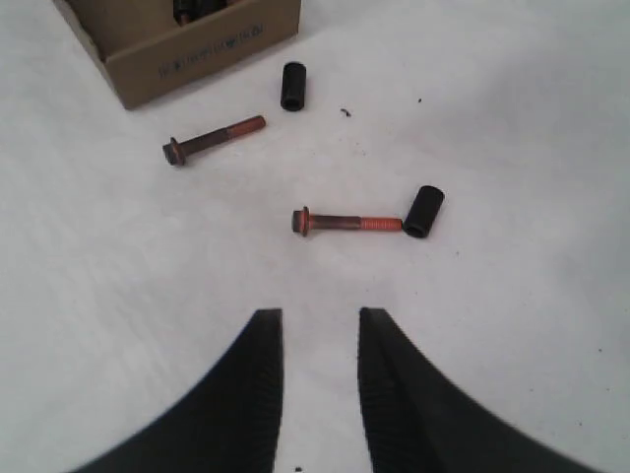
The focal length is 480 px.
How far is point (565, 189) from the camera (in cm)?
34.8
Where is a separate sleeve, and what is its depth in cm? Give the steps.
Location: (292, 87)
Edges: (291, 111), (295, 61)
Span in the image = sqrt((295 - 291)^2 + (111 - 61)^2) = 50 px
True span: about 3.8 cm
Distance from the camera = focal length * true span / span in the image = 480 * 3.8 / 50 = 36.5 cm
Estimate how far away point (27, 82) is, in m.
0.348
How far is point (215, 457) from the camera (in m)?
0.061
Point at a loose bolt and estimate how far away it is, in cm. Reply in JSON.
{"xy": [349, 222], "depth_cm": 31.6}
